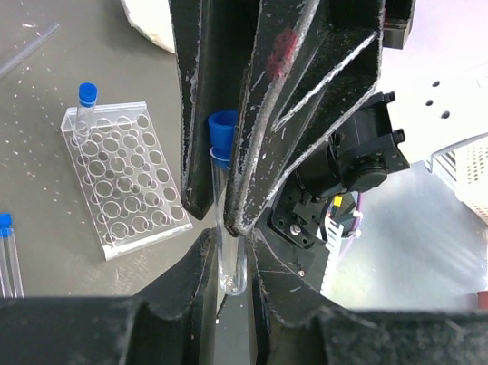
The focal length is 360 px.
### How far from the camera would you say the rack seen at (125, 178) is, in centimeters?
It's 34.3 centimeters away.

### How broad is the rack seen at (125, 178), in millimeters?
91 millimeters or so.

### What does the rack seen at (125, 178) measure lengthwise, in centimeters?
Around 13.6 centimeters long.

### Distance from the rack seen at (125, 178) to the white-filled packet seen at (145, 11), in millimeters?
Around 190 millimeters.

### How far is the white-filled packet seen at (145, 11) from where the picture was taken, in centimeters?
It's about 38.5 centimeters away.

